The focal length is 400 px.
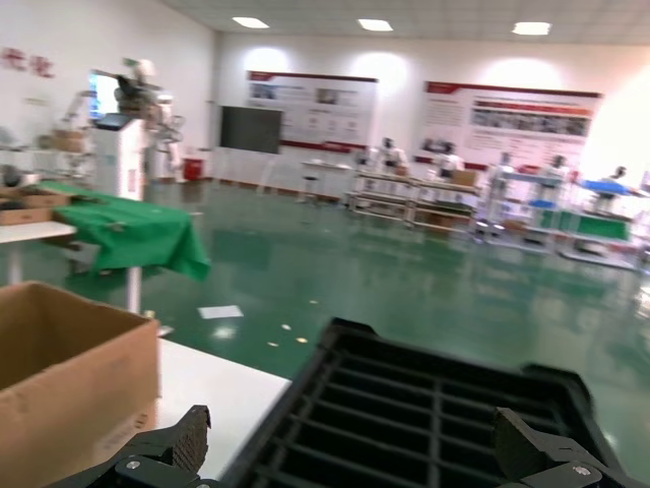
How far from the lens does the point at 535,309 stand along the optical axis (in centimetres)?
346.1

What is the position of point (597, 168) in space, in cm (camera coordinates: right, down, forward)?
(381.7, -110.4, 555.5)

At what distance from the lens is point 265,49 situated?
7.29 meters

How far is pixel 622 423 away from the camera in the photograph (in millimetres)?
1994

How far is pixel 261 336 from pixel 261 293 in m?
0.70

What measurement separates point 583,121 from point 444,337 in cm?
472.3

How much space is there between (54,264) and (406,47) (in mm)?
5853

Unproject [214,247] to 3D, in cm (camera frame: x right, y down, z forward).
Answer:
(-116.6, 1.0, 413.6)

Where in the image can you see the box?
(72,357)

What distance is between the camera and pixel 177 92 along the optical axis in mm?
7819

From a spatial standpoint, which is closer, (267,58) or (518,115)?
(518,115)

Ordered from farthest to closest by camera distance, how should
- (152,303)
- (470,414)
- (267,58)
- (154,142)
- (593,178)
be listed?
1. (267,58)
2. (593,178)
3. (154,142)
4. (152,303)
5. (470,414)

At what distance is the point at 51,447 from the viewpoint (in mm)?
402

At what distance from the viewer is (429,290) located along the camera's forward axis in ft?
11.91

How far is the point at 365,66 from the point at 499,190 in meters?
3.04

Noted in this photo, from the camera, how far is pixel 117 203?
6.719ft

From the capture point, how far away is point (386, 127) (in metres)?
6.60

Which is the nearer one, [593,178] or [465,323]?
[465,323]
